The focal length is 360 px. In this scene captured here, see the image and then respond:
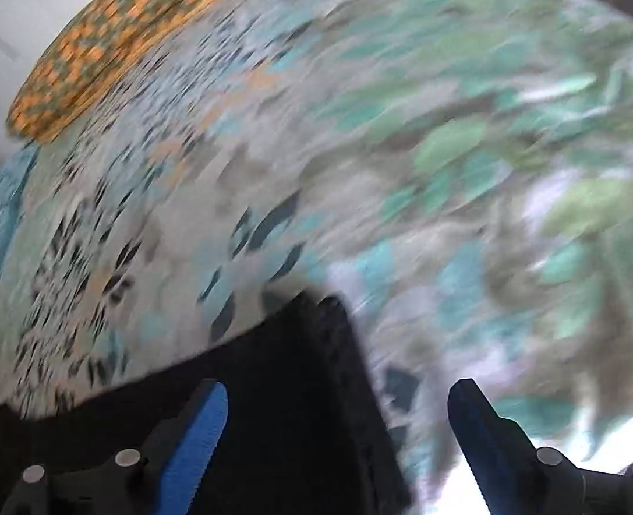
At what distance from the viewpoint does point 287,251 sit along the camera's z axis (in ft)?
0.821

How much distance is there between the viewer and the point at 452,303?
0.175 metres

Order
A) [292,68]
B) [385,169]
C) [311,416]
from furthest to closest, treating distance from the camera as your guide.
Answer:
[292,68] → [385,169] → [311,416]

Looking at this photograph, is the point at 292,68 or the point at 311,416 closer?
the point at 311,416

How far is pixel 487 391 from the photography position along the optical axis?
0.475 feet

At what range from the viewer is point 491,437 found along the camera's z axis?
72 mm

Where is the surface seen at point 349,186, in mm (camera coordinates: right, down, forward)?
(23, -50, 248)

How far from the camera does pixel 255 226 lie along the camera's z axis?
0.914ft

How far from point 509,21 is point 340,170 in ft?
0.765

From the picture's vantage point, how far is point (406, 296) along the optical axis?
7.52 inches

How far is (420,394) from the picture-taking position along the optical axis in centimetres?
16.2

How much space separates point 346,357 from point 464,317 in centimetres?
6.5

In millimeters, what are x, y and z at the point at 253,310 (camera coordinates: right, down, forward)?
(-43, 36, 242)

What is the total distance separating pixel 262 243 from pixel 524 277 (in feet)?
0.595

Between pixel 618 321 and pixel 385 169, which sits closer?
pixel 618 321

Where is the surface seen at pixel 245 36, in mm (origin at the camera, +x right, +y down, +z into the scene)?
(-117, -358, 492)

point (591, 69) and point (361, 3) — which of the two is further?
point (361, 3)

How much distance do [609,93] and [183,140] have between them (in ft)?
1.491

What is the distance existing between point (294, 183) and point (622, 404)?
0.860 ft

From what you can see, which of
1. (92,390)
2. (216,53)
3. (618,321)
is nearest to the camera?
(618,321)

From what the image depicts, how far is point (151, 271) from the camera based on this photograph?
1.087 feet

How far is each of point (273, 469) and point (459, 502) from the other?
0.101 m

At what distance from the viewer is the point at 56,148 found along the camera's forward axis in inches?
39.64
